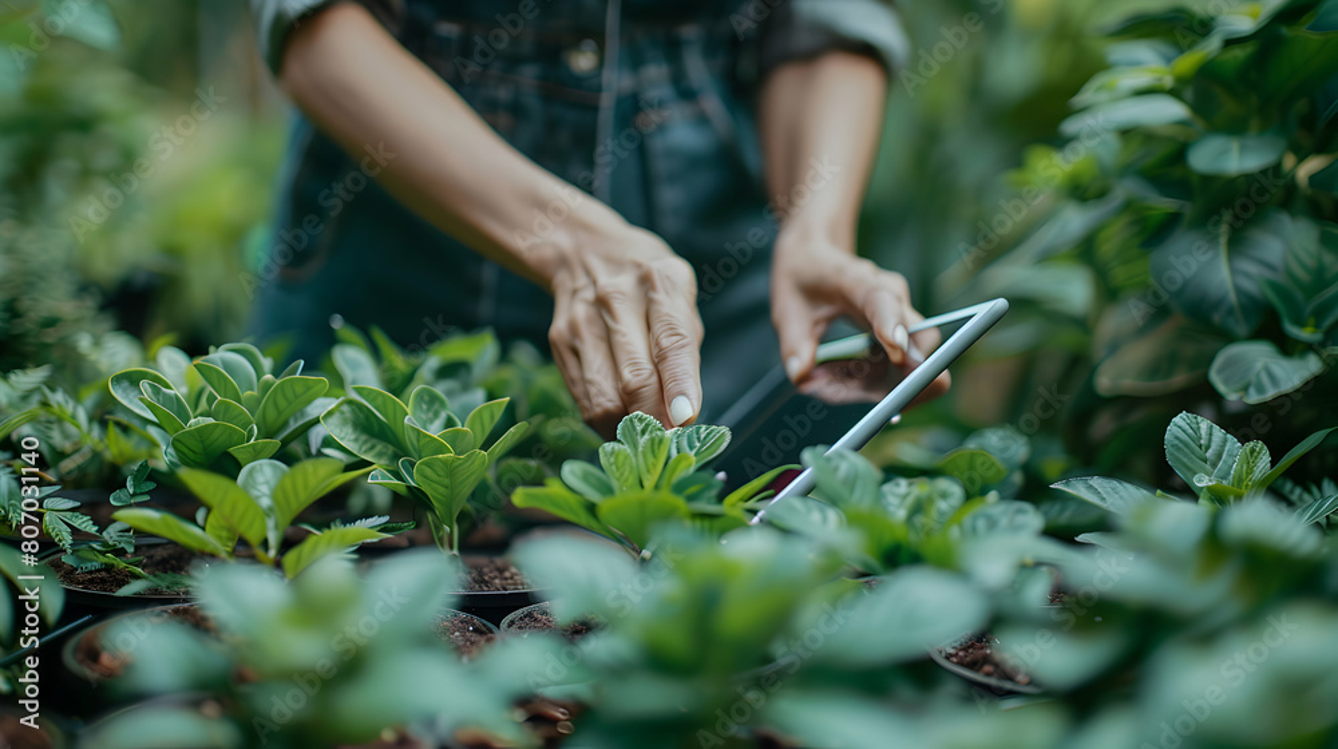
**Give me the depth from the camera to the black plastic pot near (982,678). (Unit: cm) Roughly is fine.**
45 cm

